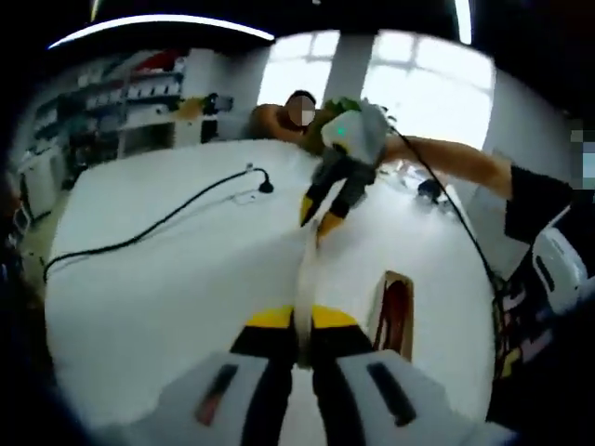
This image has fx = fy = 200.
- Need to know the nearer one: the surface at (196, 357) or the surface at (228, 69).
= surface at (196, 357)
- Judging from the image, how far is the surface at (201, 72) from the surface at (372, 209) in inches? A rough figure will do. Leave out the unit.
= 196
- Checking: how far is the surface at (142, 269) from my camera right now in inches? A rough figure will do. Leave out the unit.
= 7
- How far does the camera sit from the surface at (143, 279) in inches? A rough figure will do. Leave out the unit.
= 7
